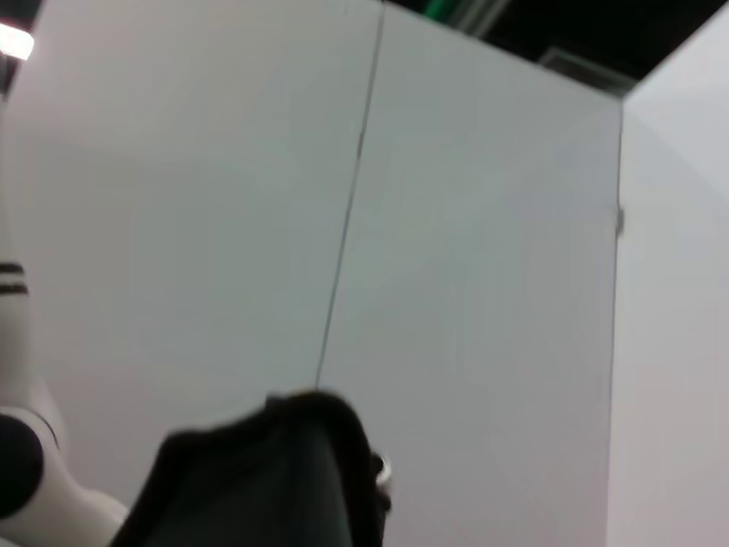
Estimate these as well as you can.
Compared with the surface at (24, 188), the surface at (345, 41) is farther from the lens by 7.0 inches.
Compared with the surface at (100, 469), the surface at (608, 516) is farther from the lens by 6.0 inches.
Compared with the surface at (723, 438), the surface at (663, 143) is farther from the lens by 9.6 inches.
From the viewpoint of this photo, the surface at (611, 157) is 42.7 inches away.
The real-world distance between the surface at (24, 188) and the surface at (345, 41) is approximately 17.6 inches.
The distance of the surface at (723, 438) from the surface at (663, 143) is about 16.8 inches.
Taking depth into account, the surface at (611, 157) and the surface at (608, 516) are 20.0 inches apart.
